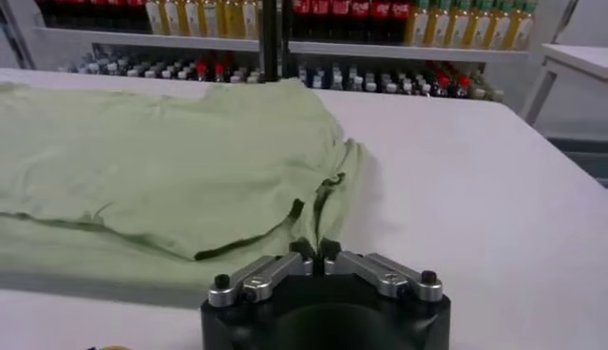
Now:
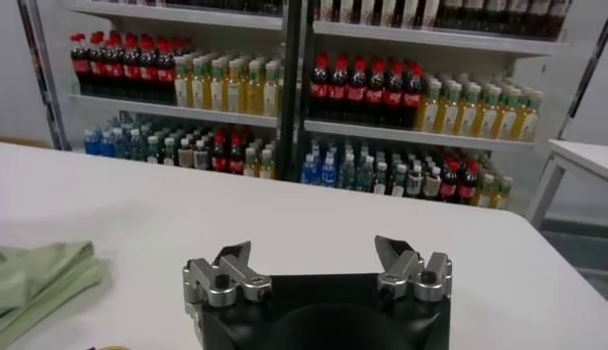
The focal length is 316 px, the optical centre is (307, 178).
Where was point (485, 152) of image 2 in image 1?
[478, 68]
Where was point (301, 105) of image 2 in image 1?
[283, 25]
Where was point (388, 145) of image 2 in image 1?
[377, 65]
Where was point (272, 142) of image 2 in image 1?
[256, 69]
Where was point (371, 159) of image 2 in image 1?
[360, 80]
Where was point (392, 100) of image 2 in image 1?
[380, 12]
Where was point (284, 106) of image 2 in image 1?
[265, 25]
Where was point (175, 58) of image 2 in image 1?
out of view
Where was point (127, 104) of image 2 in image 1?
[98, 35]
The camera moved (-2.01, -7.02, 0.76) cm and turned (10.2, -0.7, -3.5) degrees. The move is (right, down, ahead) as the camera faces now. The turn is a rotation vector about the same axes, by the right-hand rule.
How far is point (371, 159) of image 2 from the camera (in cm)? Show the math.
Same point in image 1: (360, 80)
Lens distortion: small
With the camera's turn undone = (360, 80) rotated by (-10.2, 0.7, 3.5) degrees = (366, 142)
Shift in y = 142 - 159 = -17 px
Pixels from centre = 142 - 178 = -36 px
Depth = (focal length × move down - pixels from centre × move ahead) / shift = (316 × (-7.02) - (-36) × 0.76) / (-17) = (-2218.32 - (-27.36)) / (-17) = -2190.96 / (-17) = 128.9 cm
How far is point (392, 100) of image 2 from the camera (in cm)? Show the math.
Same point in image 1: (380, 12)
Lens distortion: small
With the camera's turn undone = (380, 12) rotated by (-10.2, 0.7, 3.5) degrees = (386, 82)
Shift in y = 82 - 100 = -18 px
Pixels from centre = 82 - 178 = -96 px
Depth = (focal length × move down - pixels from centre × move ahead) / shift = (316 × (-7.02) - (-96) × 0.76) / (-18) = (-2218.32 - (-72.96)) / (-18) = -2145.36 / (-18) = 119.2 cm
